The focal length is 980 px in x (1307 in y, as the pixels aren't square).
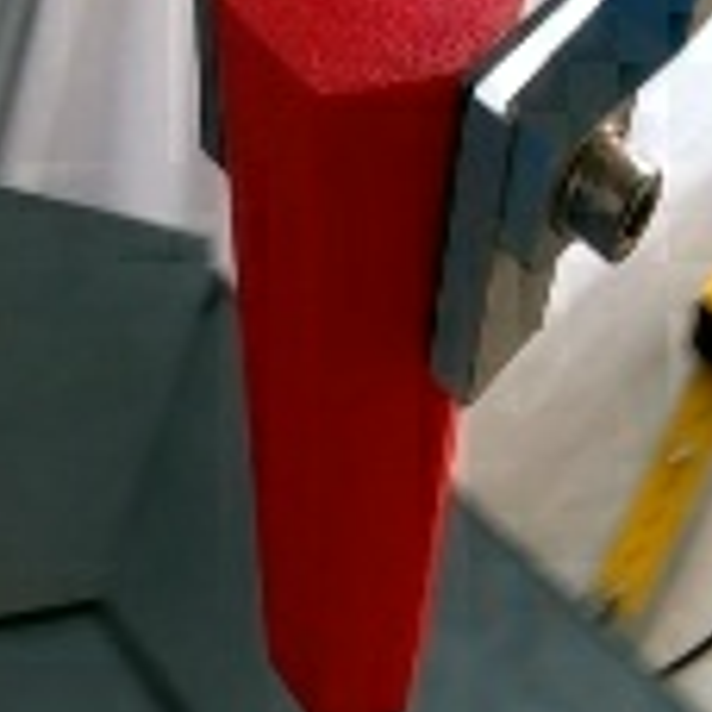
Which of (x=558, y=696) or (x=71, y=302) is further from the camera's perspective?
(x=71, y=302)

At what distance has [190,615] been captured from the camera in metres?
0.62

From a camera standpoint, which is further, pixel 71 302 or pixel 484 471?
pixel 484 471

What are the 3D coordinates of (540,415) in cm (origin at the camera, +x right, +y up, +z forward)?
(13.2, -3.3, 71.5)

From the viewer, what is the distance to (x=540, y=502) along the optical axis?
2.326ft

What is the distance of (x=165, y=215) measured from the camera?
35.79 inches

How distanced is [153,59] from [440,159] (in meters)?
0.85

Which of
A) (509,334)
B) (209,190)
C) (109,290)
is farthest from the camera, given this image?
(209,190)

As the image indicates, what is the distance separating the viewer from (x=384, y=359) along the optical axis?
0.15 m

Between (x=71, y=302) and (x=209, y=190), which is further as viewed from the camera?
(x=209, y=190)

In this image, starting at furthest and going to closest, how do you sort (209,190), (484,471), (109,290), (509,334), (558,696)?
(209,190) > (484,471) > (109,290) > (558,696) > (509,334)

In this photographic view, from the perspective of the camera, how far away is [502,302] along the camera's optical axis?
13.7 cm

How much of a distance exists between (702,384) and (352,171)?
537mm

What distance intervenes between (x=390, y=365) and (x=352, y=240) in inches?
0.89

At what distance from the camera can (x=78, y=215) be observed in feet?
2.17

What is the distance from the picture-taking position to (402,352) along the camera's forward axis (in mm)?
153

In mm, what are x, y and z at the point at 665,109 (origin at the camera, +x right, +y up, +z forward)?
(212, 127, 693)

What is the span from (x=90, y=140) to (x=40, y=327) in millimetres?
383

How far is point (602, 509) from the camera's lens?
0.69m

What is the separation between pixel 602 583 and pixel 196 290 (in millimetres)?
338

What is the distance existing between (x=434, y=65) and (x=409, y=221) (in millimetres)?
18

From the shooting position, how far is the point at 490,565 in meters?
0.62

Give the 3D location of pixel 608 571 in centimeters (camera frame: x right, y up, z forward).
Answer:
(16.5, -10.6, 64.7)
